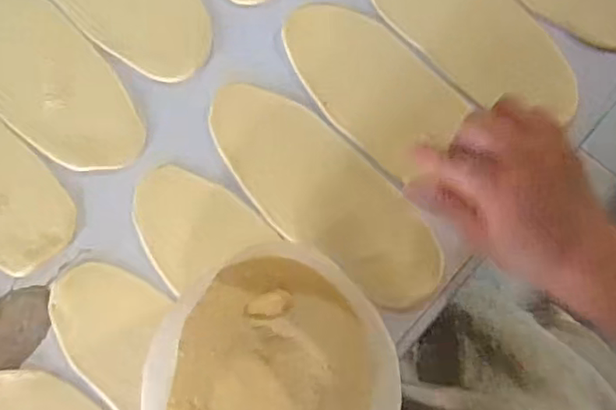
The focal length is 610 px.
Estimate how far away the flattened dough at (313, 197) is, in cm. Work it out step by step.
Opposite edges: (215, 95), (431, 298)
Physical size ~ 24.0 cm
Size in the image = sqrt((431 - 215)**2 + (298 - 95)**2) = 296 px
Depth = focal length * physical size / size in the image = 610 * 24.0 / 296 = 49.5 cm
